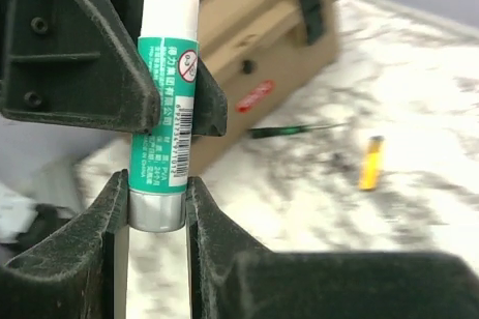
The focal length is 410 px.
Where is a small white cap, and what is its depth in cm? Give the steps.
Pixel: (171, 8)
Edge pixels: (143, 8), (198, 12)
Size in the image = √((198 - 143)² + (12 - 8)²) = 55 px
Physical size ≈ 1.6 cm
Depth = focal length · physical size / size in the image = 410 · 1.6 / 55 = 11.9 cm
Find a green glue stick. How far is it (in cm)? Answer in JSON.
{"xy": [169, 30], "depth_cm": 11.7}
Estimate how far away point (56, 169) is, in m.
0.88
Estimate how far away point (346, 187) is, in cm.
57.5
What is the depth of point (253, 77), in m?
0.66
